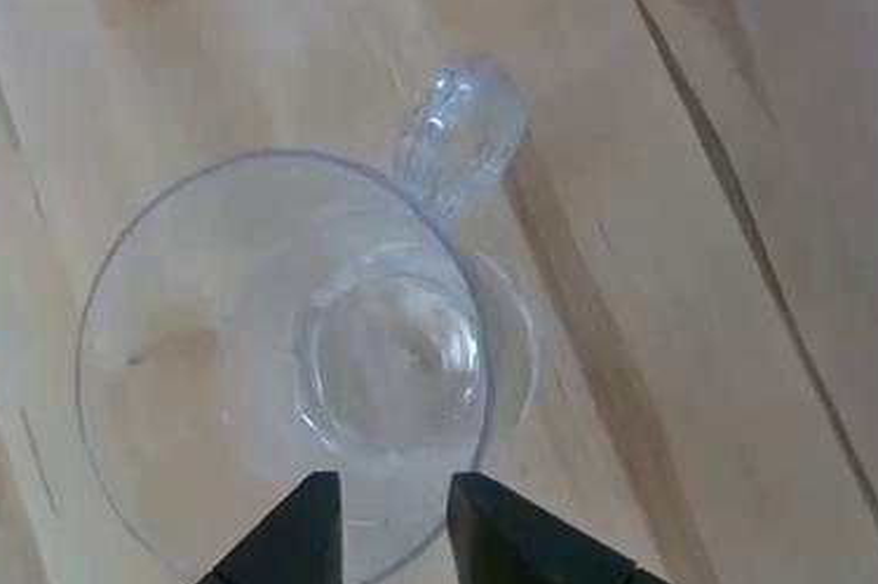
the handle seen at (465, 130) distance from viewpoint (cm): 19.1
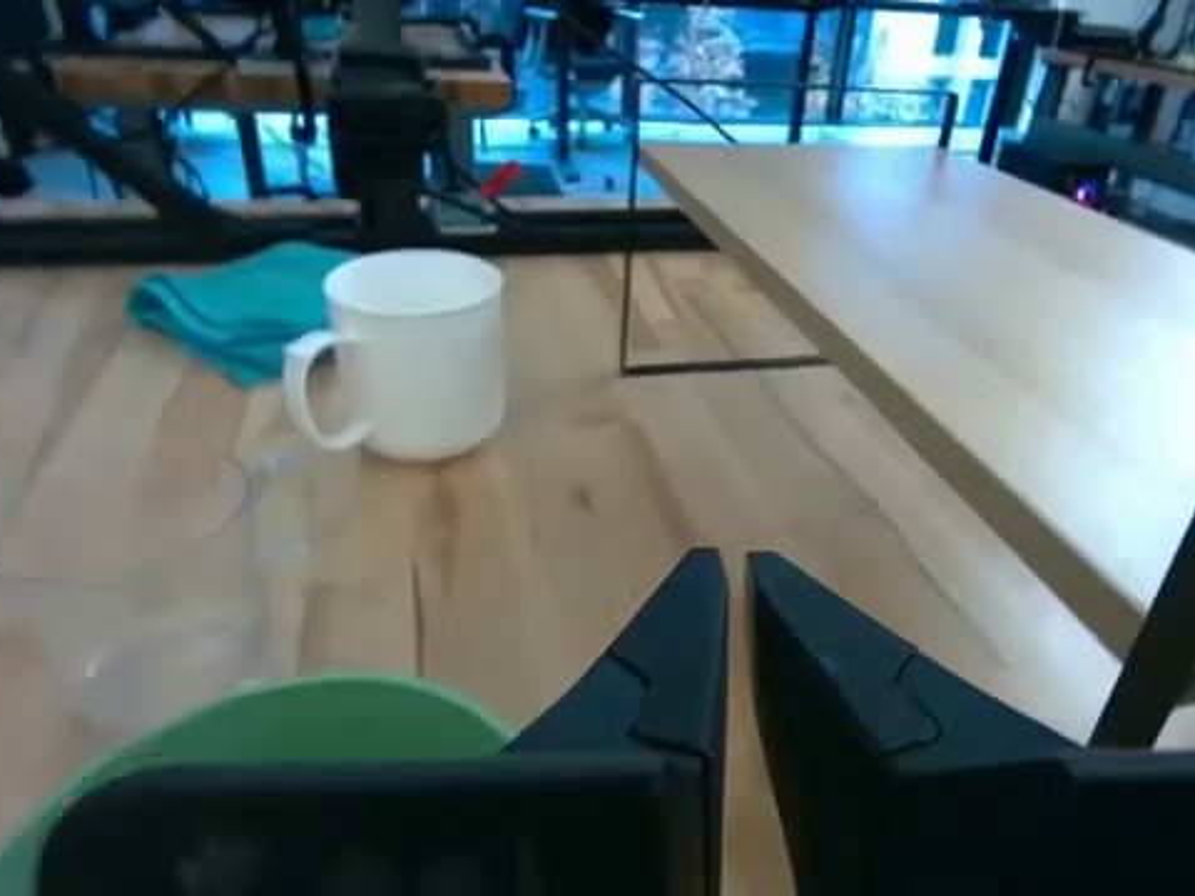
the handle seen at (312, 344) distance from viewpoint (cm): 36.2
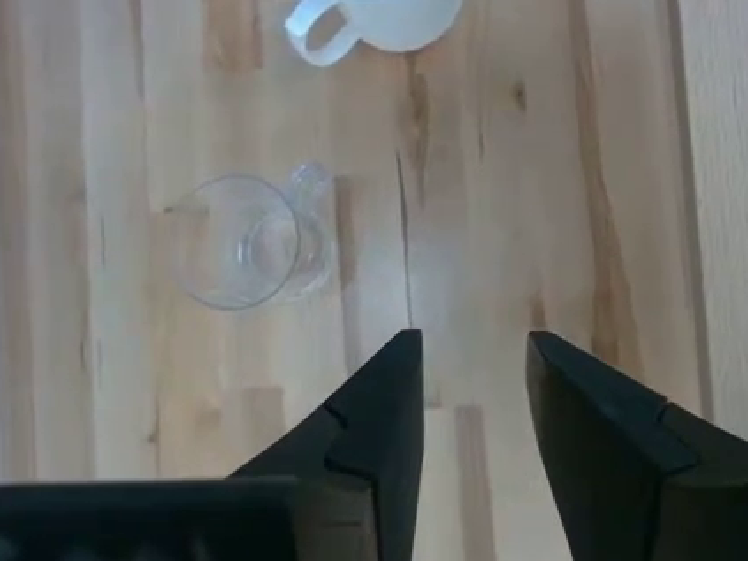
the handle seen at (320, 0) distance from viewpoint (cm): 31.3
